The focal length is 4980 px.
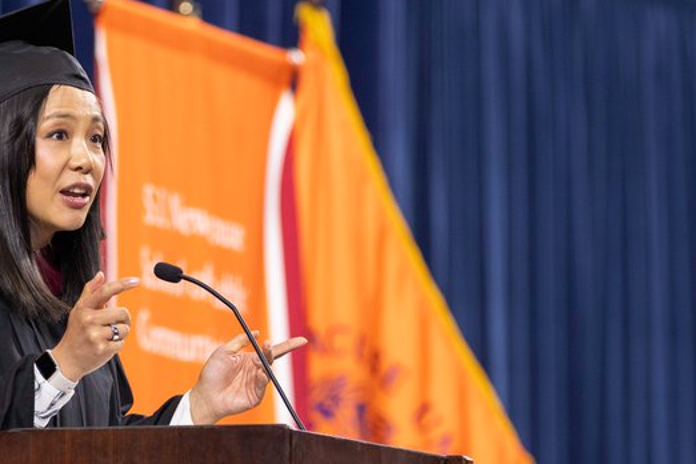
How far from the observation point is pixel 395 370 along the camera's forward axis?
40.7 ft

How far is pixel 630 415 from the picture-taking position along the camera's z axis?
1671cm

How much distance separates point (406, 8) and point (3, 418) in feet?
32.7

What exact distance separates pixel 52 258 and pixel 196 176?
16.0ft

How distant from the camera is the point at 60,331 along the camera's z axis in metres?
5.83

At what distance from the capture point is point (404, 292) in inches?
493

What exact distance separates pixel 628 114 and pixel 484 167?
1.67 meters

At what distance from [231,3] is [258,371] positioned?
6675 millimetres

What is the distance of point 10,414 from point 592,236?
11513mm

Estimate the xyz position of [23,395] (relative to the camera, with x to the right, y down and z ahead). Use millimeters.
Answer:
(-332, 167, 5095)

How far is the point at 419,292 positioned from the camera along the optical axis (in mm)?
12587

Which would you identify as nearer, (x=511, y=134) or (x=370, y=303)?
(x=370, y=303)

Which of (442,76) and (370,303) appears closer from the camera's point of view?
(370,303)

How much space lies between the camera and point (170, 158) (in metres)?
10.7

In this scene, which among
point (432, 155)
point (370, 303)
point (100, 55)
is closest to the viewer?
point (100, 55)

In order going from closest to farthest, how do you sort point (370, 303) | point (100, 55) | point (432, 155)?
point (100, 55) < point (370, 303) < point (432, 155)

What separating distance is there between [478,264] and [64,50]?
9244mm

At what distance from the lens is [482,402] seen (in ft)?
42.0

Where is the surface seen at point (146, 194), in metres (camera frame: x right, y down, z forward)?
(-0.42, -0.08, 10.37)

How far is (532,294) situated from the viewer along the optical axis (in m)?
16.1

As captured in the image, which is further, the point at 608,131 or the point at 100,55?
the point at 608,131

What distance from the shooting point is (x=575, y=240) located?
16.4 metres

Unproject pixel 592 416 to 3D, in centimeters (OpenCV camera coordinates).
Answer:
(80, 61, 1639)
